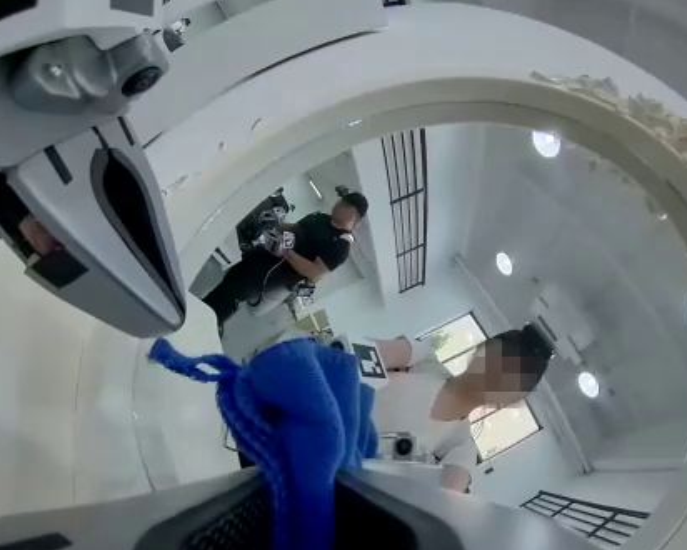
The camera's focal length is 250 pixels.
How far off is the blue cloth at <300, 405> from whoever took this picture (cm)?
6.3 centimetres

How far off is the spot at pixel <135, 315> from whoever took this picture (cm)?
8.5 centimetres

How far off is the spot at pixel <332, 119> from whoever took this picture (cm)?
30.2 centimetres

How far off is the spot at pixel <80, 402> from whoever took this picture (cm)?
14.0 centimetres

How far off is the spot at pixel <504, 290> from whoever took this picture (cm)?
607.5 centimetres

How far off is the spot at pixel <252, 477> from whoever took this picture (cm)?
5.5 centimetres

